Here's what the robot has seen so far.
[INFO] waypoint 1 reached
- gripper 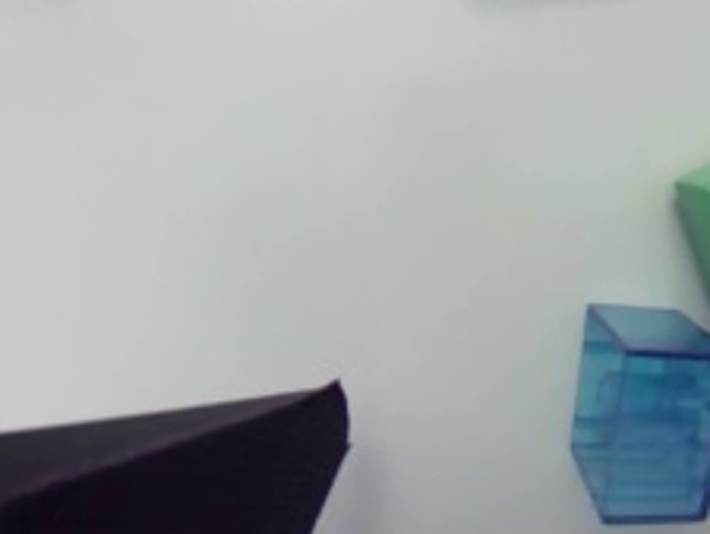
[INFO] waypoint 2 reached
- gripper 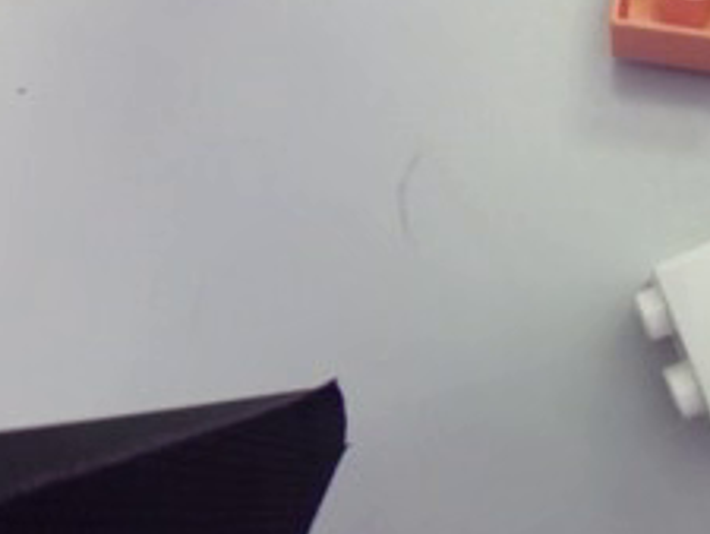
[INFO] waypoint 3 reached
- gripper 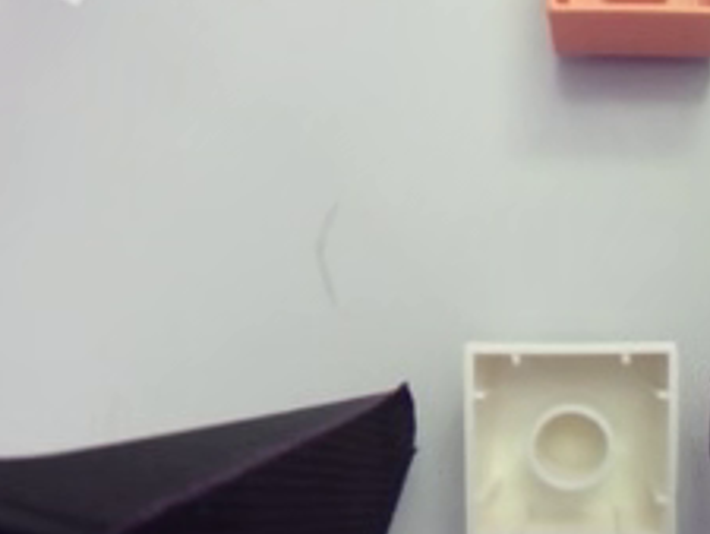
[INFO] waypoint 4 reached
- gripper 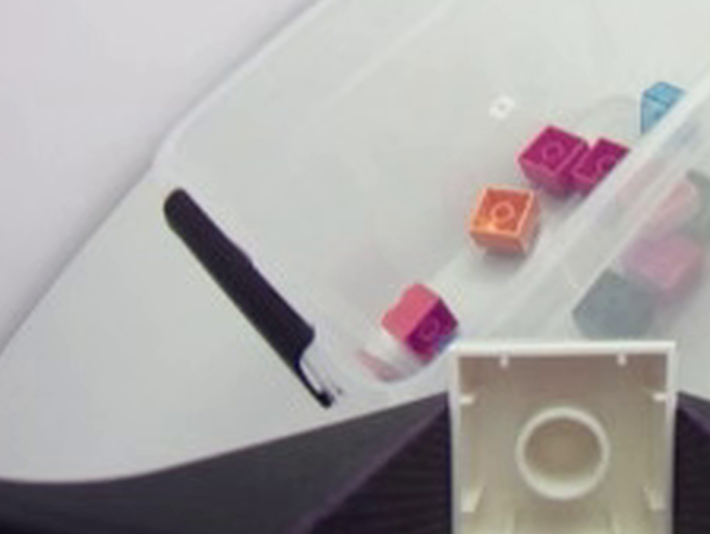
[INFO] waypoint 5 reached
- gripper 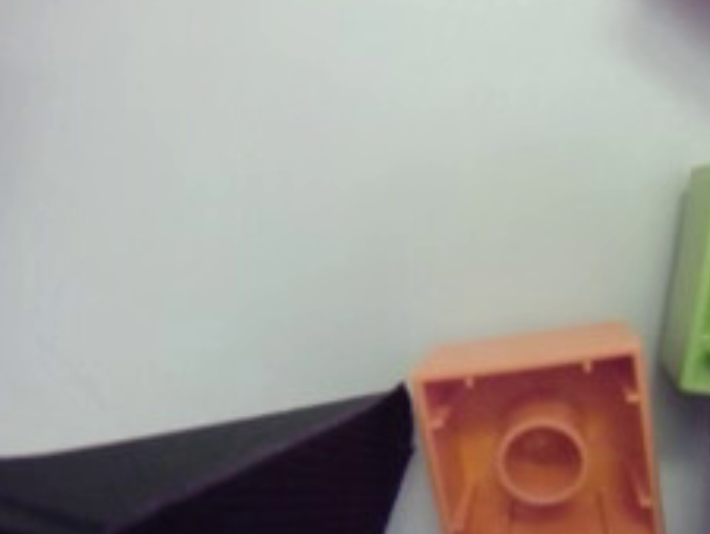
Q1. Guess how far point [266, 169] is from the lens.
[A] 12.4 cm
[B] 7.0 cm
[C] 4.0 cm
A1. A

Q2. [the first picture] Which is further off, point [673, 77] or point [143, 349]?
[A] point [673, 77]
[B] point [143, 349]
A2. B

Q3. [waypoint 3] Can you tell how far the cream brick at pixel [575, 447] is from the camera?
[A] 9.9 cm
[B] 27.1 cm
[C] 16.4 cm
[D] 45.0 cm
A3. A

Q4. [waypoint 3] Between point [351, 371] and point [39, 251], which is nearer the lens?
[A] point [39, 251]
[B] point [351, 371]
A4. B

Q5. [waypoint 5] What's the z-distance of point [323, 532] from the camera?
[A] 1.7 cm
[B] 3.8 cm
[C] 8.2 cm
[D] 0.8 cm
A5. C

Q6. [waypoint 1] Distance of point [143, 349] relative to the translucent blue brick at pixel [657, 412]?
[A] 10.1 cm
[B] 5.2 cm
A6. A

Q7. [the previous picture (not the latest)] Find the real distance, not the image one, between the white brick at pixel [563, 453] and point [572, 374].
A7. 1.2 cm

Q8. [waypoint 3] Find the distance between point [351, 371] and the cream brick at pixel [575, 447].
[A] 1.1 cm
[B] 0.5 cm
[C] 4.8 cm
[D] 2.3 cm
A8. C

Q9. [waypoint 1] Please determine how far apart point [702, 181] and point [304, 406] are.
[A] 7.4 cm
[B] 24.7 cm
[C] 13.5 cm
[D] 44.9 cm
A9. A

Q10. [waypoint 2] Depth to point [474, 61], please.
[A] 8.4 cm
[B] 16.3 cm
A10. B

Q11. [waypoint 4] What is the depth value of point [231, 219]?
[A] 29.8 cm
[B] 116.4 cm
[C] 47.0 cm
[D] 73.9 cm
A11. A

